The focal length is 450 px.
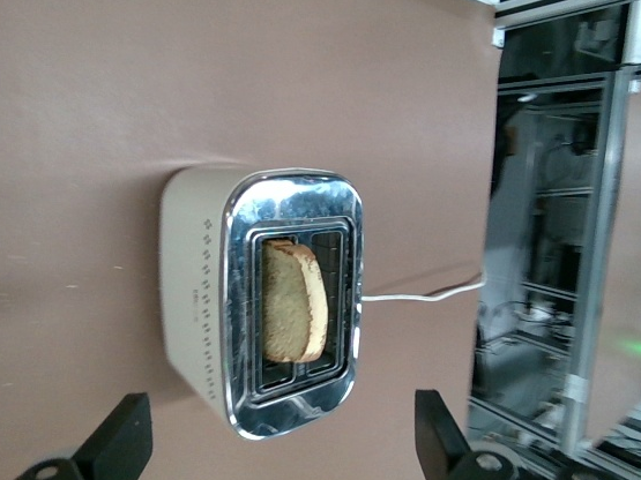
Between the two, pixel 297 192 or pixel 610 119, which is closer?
pixel 297 192

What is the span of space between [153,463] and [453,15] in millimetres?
791

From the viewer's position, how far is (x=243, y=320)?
37.3 centimetres

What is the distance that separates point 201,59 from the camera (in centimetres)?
49.6

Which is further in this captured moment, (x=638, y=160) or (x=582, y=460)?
(x=582, y=460)

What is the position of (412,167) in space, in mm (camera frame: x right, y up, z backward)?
(151, 118, -734)

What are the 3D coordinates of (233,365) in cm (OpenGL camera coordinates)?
(-7.3, -10.6, -37.6)

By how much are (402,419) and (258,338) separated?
1.785 ft

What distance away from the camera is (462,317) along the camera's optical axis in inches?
34.96

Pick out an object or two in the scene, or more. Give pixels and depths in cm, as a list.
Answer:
- bread [293,301]: 37.5 cm
- toaster [259,298]: 37.9 cm
- tabletop [81,87]: 42.9 cm

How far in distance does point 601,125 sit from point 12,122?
1384 millimetres

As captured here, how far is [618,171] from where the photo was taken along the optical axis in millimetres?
1257

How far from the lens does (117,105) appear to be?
0.451 m

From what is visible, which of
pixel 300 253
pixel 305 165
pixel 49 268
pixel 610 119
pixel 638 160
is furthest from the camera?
pixel 638 160

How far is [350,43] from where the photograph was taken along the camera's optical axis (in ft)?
2.019

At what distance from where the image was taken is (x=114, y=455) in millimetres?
121

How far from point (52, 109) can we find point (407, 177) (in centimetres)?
50.3

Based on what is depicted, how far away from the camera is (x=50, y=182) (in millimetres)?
427
